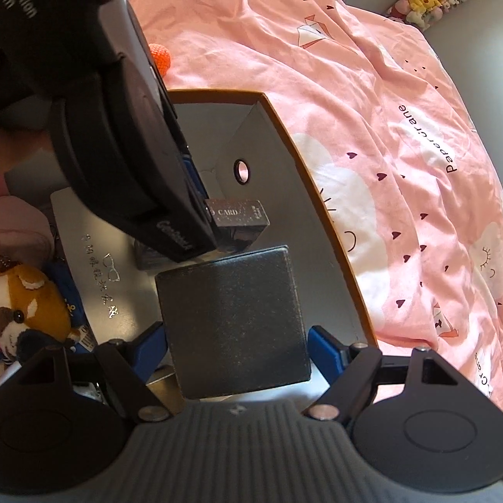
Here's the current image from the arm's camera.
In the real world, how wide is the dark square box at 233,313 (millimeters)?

It measures about 61 millimeters.

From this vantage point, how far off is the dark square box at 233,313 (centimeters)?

Somewhere near 12.6 centimeters.

